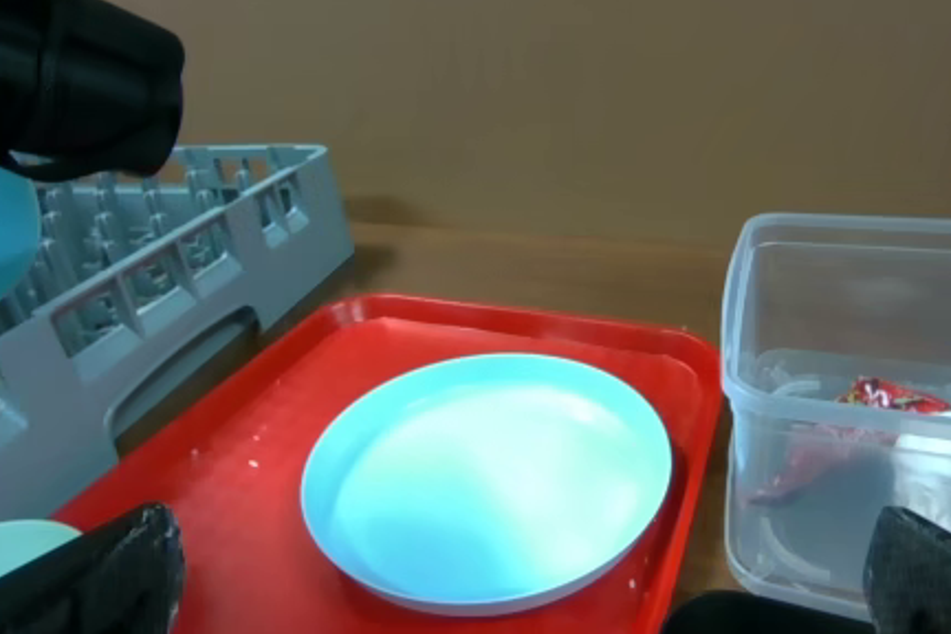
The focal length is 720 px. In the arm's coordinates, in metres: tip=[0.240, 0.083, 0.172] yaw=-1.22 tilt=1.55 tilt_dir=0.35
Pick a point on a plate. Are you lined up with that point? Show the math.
Plate: at (489, 469)
Going straight down, the gripper lands: below the image
Offset right in the image ≈ -0.033 m
Offset up in the image ≈ 0.225 m
Image right, in the arm's axes = (cos(yaw), sin(yaw)) = (cos(-1.22), sin(-1.22)) = (0.344, -0.939)
Image up, in the arm's axes = (-sin(yaw), cos(yaw)) = (0.939, 0.344)
Move = offset right × image right + offset up × image up = -0.033 × (0.344, -0.939) + 0.225 × (0.939, 0.344) = (0.200, 0.108) m
Goal = tip + move = (0.240, 0.083) + (0.200, 0.108) = (0.440, 0.191) m
Length of the move = √(0.200² + 0.108²) = 0.227 m
Lined up (within 0.02 m)? 0.227 ≥ 0.02, so no
